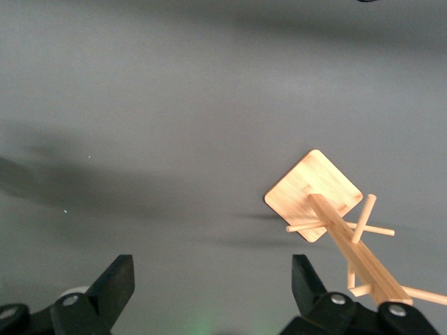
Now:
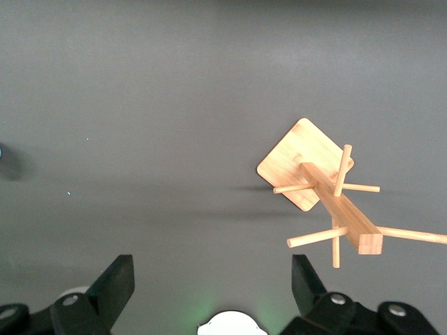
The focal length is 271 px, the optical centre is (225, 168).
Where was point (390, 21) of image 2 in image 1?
[408, 58]
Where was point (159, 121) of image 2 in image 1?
[166, 143]
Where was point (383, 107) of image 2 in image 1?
[395, 143]
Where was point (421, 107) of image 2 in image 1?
[432, 145]
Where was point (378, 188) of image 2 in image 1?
[393, 232]
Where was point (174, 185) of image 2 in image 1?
[177, 209]
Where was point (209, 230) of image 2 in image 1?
[211, 256]
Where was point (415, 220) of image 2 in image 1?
[419, 255]
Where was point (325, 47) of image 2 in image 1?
[341, 79]
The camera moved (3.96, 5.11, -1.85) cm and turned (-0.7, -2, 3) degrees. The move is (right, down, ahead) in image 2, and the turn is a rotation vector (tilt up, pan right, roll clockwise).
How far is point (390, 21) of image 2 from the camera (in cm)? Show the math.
Same point in image 1: (408, 58)
Lens distortion: small
Corrected for the turn = (408, 58) rotated by (0.7, 2, -3) degrees = (417, 41)
Disparity in x = 417 - 390 = 27 px
Pixels from centre = 417 - 225 = 192 px
Depth = (focal length · move right - pixels from centre · move ahead) / disparity = (271 · 3.96 - 192 · (-1.85)) / 27 = (1073.16 - (-355.2)) / 27 = 1428.36 / 27 = 52.9 cm
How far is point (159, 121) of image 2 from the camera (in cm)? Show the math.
Same point in image 1: (166, 143)
Lens distortion: small
Corrected for the turn = (166, 143) rotated by (0.7, 2, -3) degrees = (174, 143)
Disparity in y = 143 - 121 = 22 px
Pixels from centre = 143 - 168 = -25 px
Depth = (focal length · move down - pixels from centre · move ahead) / disparity = (271 · 5.11 - (-25) · (-1.85)) / 22 = (1384.81 - 46.25) / 22 = 1338.56 / 22 = 60.8 cm
